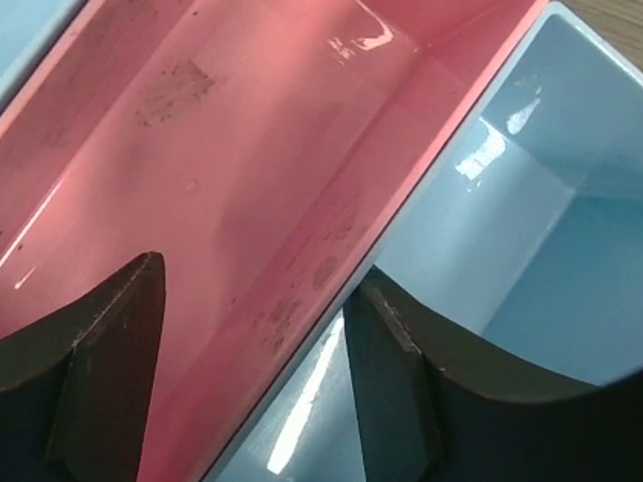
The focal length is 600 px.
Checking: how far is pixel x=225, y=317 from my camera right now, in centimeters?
Close to 18.1 centimeters.
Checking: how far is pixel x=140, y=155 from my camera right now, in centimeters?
Close to 17.1 centimeters.
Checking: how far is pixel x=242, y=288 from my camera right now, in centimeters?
Close to 18.1 centimeters.
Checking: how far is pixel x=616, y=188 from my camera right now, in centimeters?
Close to 19.2 centimeters.
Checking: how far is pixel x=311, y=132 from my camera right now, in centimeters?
Close to 18.3 centimeters.
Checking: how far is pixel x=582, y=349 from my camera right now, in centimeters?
Close to 18.1 centimeters.
